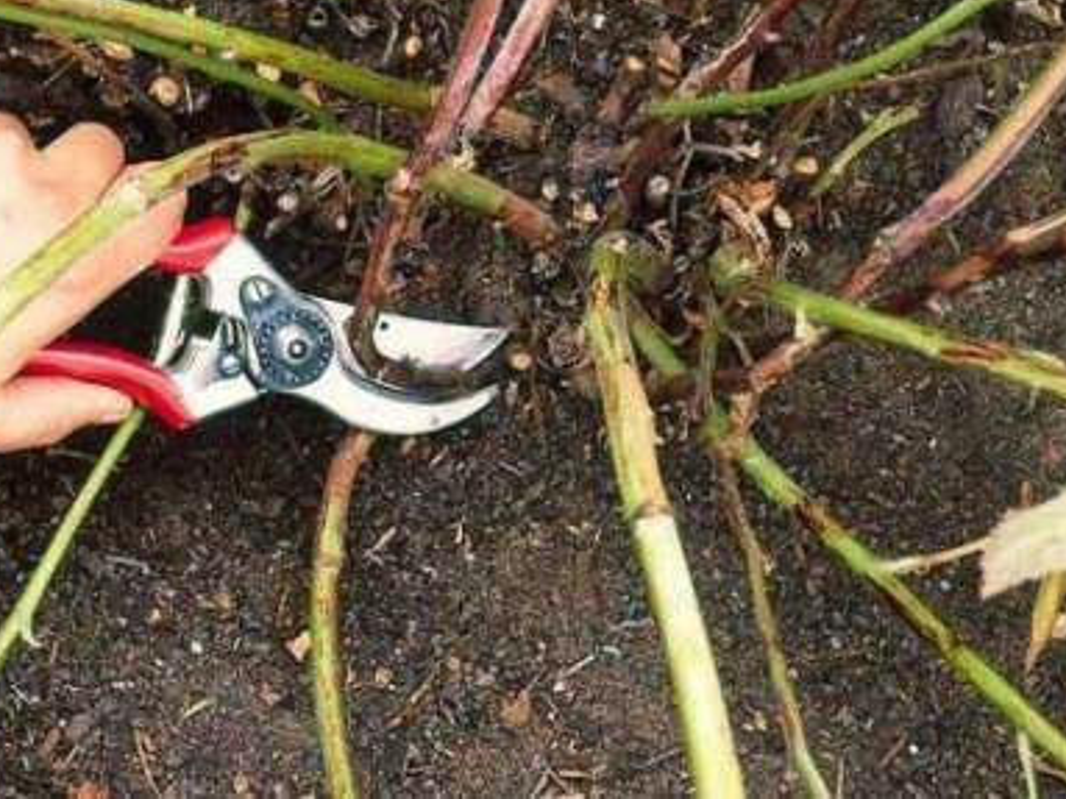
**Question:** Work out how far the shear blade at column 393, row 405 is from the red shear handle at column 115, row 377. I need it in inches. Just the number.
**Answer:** 3.7

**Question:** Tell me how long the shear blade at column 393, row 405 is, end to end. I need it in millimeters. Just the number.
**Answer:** 61

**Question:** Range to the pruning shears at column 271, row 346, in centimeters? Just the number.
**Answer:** 96.8

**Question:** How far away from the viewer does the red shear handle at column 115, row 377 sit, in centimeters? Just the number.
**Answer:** 95.0

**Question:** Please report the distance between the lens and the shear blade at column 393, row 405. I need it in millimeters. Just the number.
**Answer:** 980

